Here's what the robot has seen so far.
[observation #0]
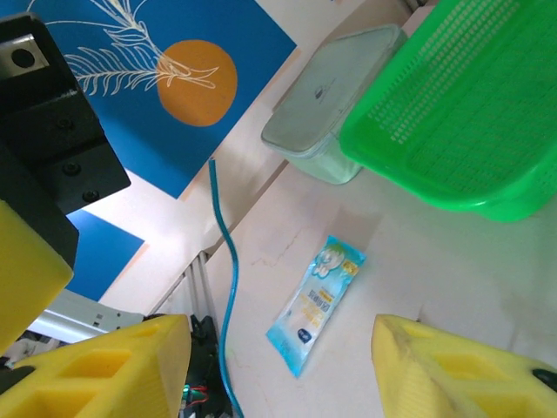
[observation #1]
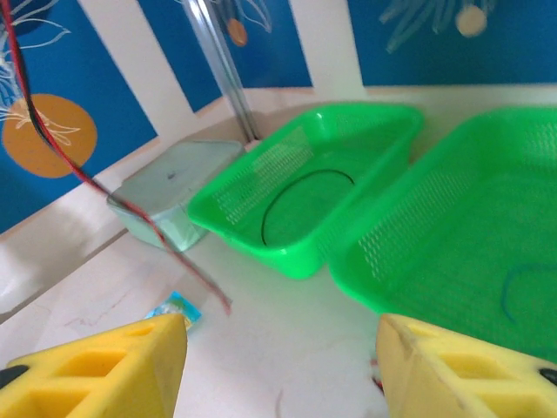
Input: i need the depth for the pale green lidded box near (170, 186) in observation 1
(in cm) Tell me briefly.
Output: Roughly 66.8 cm.
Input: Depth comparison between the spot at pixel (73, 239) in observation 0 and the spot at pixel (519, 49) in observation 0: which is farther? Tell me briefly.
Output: The spot at pixel (519, 49) in observation 0, I'd say.
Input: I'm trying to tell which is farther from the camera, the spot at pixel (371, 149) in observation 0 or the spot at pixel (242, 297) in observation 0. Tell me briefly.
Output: That would be the spot at pixel (242, 297) in observation 0.
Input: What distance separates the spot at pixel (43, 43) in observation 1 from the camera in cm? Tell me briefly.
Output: It's 63.2 cm away.
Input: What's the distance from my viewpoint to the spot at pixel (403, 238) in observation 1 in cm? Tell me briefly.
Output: Looks like 42.5 cm.
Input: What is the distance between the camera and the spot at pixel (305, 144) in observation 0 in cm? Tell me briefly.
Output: The depth is 53.6 cm.
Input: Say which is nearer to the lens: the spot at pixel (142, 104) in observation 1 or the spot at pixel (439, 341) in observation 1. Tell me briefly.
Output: The spot at pixel (439, 341) in observation 1, I think.
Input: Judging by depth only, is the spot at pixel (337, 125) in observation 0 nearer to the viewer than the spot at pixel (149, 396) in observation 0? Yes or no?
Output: no
